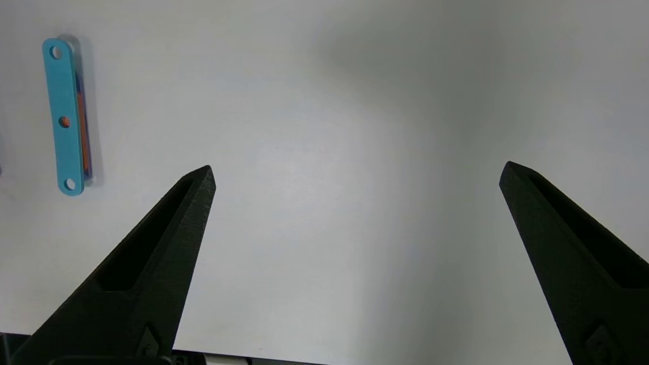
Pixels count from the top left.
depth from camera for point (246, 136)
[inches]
11.5
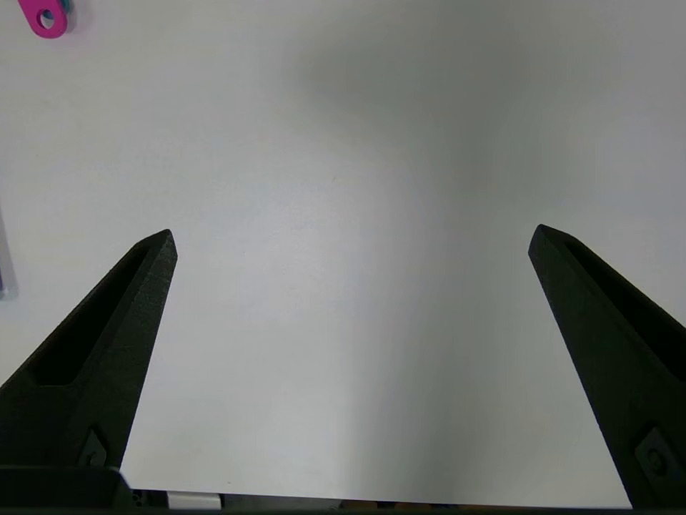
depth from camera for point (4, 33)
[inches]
9.8
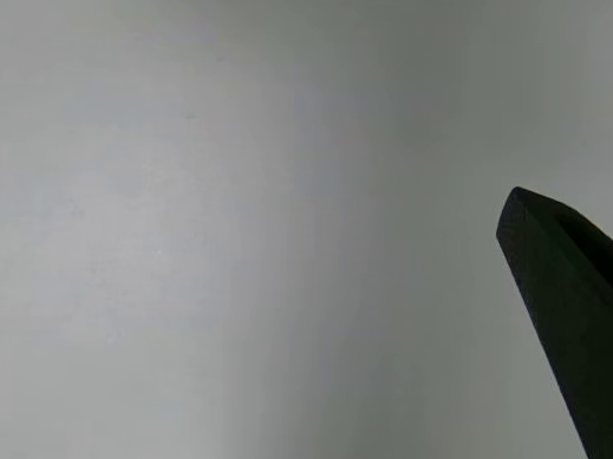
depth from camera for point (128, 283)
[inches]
11.6
